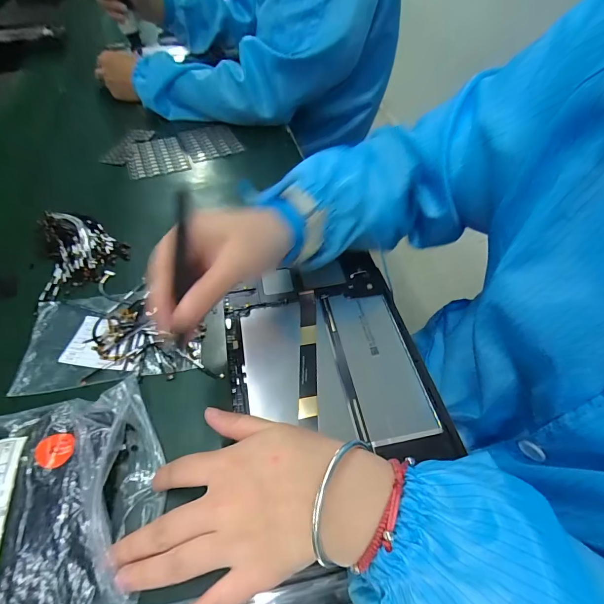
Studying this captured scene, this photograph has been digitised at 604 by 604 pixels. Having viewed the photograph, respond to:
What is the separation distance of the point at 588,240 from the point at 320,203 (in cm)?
17.2

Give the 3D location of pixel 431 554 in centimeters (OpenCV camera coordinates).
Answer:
(5.8, 11.4, 15.6)

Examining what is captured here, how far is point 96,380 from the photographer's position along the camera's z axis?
0.958ft

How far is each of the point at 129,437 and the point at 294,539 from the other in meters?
0.158

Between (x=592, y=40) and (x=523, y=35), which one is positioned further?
(x=523, y=35)

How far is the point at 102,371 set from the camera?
0.298m

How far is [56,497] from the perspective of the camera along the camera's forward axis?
22.8 cm

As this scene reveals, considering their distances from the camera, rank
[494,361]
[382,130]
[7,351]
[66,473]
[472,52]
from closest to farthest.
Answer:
[66,473], [494,361], [382,130], [472,52], [7,351]

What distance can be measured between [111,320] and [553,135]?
1.218 feet

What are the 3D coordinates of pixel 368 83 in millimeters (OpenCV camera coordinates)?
(120, -392, 621)

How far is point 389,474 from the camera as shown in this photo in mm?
184

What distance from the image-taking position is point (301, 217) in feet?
0.855

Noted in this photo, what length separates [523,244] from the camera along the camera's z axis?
0.234 metres

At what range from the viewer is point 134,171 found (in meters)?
0.495

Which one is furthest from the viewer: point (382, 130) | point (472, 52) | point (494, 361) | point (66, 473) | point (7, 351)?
point (7, 351)

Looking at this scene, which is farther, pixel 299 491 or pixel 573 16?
pixel 573 16

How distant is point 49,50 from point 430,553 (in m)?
1.200

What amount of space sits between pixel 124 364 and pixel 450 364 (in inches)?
13.10

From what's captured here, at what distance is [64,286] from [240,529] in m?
0.311

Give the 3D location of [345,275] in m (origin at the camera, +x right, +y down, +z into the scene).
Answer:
(0.041, -0.025, 0.329)

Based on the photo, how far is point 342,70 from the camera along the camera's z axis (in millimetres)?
553

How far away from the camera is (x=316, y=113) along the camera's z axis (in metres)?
0.632

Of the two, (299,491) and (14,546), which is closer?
(299,491)
